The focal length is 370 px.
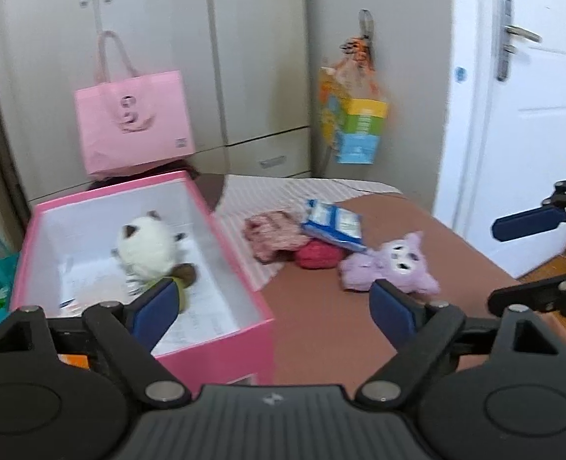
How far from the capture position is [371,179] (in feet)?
3.68

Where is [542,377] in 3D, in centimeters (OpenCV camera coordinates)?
(5.2, 3.1, 5.7)

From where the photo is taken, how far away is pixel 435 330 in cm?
8.8

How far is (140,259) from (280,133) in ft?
3.32

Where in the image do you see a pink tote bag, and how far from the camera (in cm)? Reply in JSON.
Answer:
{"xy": [133, 131], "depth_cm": 93.4}

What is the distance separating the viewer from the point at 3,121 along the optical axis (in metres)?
0.81

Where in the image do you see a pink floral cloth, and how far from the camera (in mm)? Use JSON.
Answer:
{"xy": [272, 230], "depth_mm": 473}

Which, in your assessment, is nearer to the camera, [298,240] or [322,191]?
[298,240]

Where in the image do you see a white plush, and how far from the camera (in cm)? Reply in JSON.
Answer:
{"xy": [146, 247], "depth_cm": 41.0}

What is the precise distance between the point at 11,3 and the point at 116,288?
2.991ft

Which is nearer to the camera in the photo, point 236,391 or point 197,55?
point 236,391

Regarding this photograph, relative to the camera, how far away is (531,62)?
2.504 feet

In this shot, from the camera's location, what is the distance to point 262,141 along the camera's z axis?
130.7cm

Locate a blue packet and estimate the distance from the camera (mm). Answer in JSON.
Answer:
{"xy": [333, 222], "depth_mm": 479}

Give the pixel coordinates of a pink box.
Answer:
(217, 338)

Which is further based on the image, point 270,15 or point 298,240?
point 270,15

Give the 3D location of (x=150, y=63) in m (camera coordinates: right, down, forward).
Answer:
(-0.397, -0.493, 0.973)

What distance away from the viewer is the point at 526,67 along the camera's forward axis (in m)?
0.77

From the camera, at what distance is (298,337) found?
0.38 metres

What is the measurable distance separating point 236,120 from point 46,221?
0.90 meters

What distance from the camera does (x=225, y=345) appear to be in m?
0.24

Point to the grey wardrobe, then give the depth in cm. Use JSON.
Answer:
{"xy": [148, 18], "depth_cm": 90.0}
